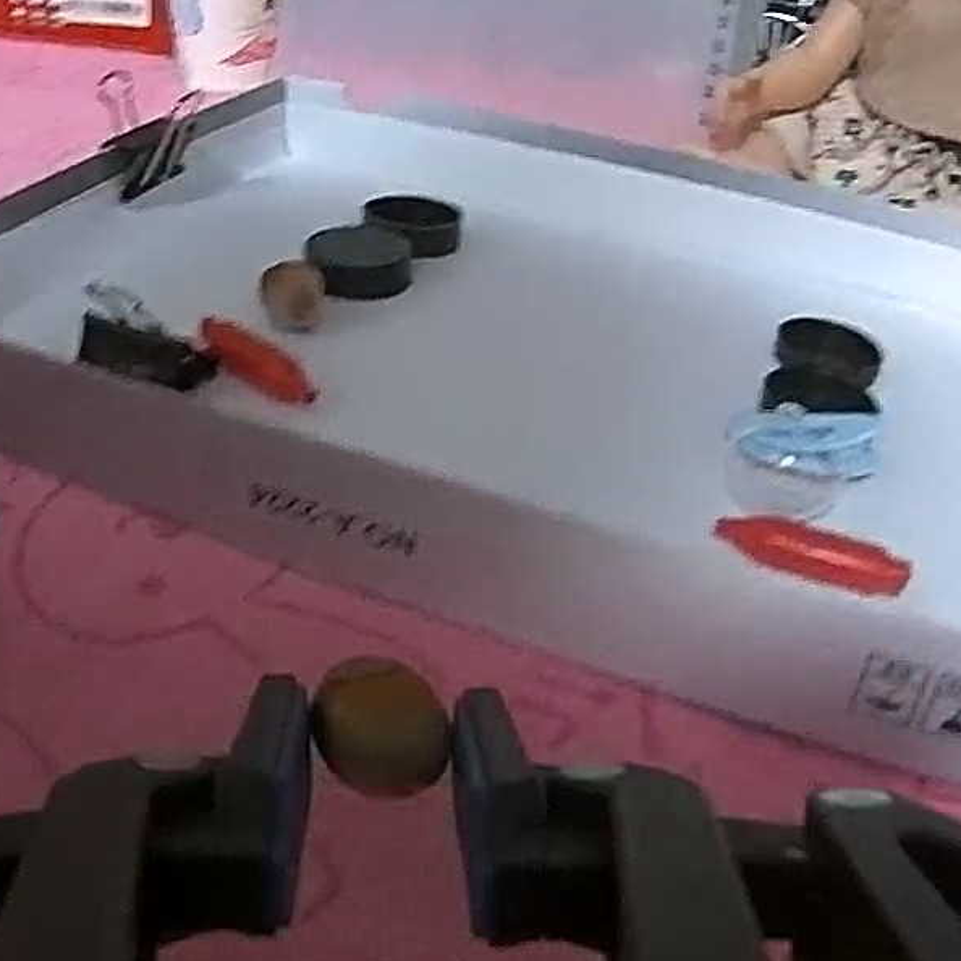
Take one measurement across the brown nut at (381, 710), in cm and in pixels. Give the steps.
Real span ≈ 1.4 cm
Opposite edges: (381, 659), (381, 798)
Span in pixels = 798 − 659 = 139 px
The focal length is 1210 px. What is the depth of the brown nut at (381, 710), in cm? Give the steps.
Distance = focal length × real span ÷ span in pixels = 1210 × 1.4 ÷ 139 = 12.2 cm
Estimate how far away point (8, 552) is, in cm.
25.9
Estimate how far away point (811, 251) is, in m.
0.395
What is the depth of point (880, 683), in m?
0.204
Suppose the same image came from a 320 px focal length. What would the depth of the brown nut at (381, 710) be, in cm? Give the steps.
Distance = focal length × real span ÷ span in pixels = 320 × 1.4 ÷ 139 = 3.2 cm
